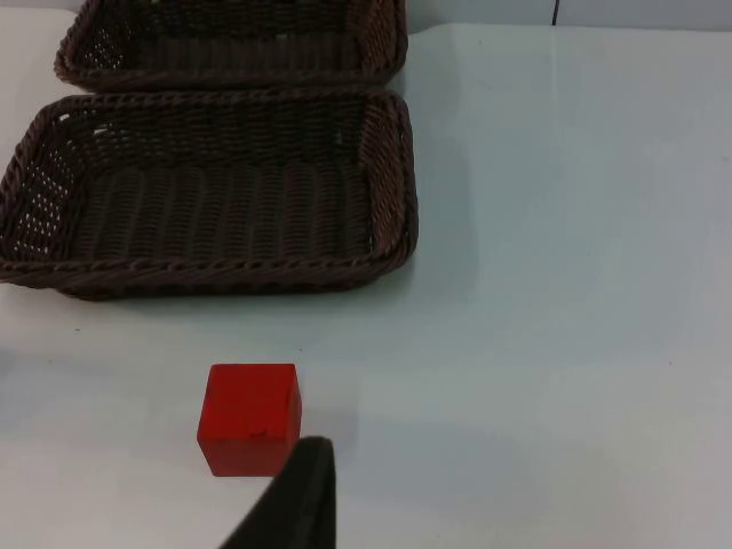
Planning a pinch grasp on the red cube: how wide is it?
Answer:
approximately 5.8 cm
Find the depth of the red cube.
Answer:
approximately 38.3 cm
